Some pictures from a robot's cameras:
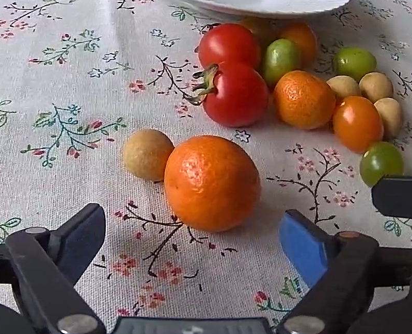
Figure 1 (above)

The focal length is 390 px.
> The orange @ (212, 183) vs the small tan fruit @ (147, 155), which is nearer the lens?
the orange
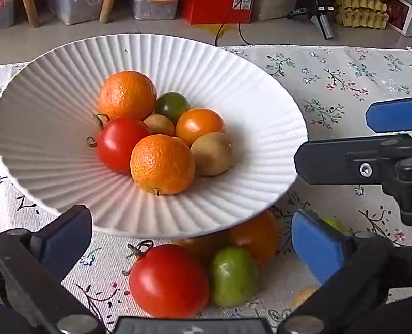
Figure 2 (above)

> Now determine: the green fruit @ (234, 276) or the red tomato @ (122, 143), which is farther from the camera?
the red tomato
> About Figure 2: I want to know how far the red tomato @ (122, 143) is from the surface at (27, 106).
7.4 cm
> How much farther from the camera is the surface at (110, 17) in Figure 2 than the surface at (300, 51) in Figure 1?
88.4 cm
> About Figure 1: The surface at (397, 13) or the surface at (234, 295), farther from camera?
the surface at (397, 13)
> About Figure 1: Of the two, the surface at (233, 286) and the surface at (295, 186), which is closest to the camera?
the surface at (233, 286)
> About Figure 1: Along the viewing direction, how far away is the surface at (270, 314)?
15.0 cm
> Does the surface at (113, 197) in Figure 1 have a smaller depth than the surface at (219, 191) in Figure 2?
yes
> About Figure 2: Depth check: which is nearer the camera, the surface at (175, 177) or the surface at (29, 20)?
the surface at (175, 177)
